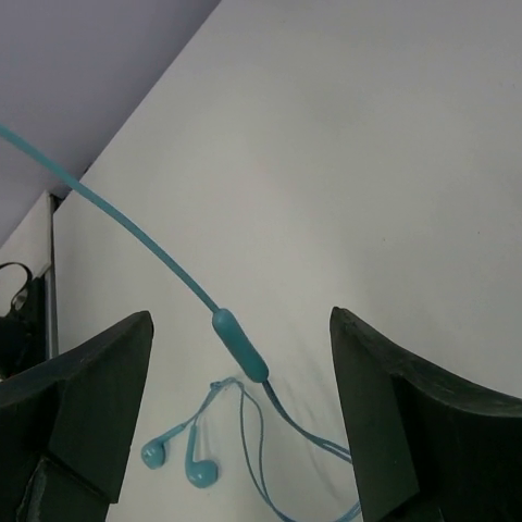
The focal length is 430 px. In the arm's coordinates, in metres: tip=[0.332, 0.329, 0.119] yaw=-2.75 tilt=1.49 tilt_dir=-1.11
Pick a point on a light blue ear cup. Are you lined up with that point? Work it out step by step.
Light blue ear cup: pixel (201, 472)
Spot straight below the gripper: (363, 385)
Error right in the picture ~ -0.109 m
Error up in the picture ~ -0.030 m
Picture right, in the arm's axes = (cos(yaw), sin(yaw)) = (cos(-2.75), sin(-2.75)) = (-0.924, -0.382)
Picture up, in the arm's axes = (-sin(yaw), cos(yaw)) = (0.382, -0.924)
Move = error right * picture right + error up * picture up = -0.109 * (-0.924, -0.382) + (-0.030) * (0.382, -0.924) = (0.089, 0.069) m
Goal = tip + move = (0.332, 0.329) + (0.089, 0.069) = (0.421, 0.398) m
Length of the move = sqrt(0.089**2 + 0.069**2) = 0.113 m
Lined up (within 0.02 m)? 0.113 >= 0.02, so no
